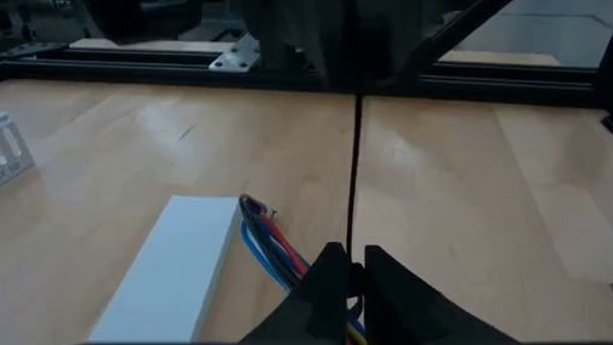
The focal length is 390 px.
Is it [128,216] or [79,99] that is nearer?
[128,216]

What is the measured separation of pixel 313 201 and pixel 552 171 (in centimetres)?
19.8

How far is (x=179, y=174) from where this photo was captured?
1.079 feet

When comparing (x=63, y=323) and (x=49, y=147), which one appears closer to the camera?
(x=63, y=323)

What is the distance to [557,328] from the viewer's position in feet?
0.636

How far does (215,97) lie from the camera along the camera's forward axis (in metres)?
0.457

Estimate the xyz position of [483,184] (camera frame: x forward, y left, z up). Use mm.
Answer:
(303, -139, -9)

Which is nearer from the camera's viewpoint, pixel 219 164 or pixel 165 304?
pixel 165 304

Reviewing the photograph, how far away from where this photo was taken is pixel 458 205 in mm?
281

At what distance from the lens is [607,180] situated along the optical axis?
29.9cm

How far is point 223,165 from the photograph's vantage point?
1.108ft

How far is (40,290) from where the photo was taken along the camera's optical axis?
0.229 m

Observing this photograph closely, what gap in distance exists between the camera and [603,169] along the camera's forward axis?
312 mm

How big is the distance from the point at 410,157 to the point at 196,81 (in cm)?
28.0

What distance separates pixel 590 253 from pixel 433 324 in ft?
0.778

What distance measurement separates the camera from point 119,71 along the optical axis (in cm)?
49.9

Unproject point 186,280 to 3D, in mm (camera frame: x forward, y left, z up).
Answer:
(223, 68, -61)

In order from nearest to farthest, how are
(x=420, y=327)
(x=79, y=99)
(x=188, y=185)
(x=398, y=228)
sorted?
1. (x=420, y=327)
2. (x=398, y=228)
3. (x=188, y=185)
4. (x=79, y=99)

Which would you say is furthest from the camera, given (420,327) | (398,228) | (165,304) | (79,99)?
(79,99)

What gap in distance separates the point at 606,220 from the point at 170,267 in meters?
0.291

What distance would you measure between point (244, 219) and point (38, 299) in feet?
0.417

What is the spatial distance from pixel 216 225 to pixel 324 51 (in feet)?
0.676

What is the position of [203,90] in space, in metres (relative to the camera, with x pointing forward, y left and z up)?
(0.475, 0.121, 0.096)
